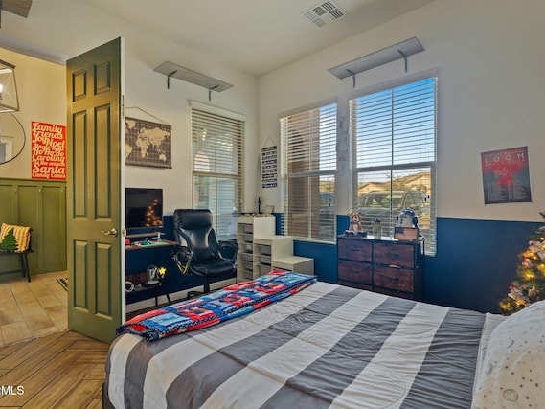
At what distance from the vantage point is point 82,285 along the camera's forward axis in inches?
106

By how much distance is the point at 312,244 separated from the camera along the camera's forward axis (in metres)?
4.09

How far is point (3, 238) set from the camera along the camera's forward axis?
417cm

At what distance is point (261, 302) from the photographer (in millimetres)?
1719

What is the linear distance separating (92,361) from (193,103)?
307cm

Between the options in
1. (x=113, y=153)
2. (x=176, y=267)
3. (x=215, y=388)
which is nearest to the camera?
(x=215, y=388)

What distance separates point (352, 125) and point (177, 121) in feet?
7.31

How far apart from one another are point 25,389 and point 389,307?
2.37 meters

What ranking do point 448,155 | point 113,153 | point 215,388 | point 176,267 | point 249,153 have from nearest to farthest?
point 215,388, point 113,153, point 448,155, point 176,267, point 249,153

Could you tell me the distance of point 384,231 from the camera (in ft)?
11.5

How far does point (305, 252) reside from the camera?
13.7 ft

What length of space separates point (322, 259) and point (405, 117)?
1995 millimetres

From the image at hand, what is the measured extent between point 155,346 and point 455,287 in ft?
9.54

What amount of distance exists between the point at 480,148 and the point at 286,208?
95.3 inches

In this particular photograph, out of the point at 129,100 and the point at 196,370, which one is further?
the point at 129,100

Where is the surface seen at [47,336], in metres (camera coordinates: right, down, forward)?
(-2.05, 1.20, 2.60)

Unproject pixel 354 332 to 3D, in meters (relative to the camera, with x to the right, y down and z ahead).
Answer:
(0.38, 0.60, 1.39)

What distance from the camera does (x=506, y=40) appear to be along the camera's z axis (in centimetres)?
274

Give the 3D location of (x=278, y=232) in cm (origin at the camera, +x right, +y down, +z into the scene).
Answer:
(8, 42, 448)

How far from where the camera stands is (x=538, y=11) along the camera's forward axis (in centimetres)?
260

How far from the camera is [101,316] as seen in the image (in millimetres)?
2533

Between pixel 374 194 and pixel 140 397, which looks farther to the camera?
pixel 374 194

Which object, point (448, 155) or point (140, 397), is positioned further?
point (448, 155)
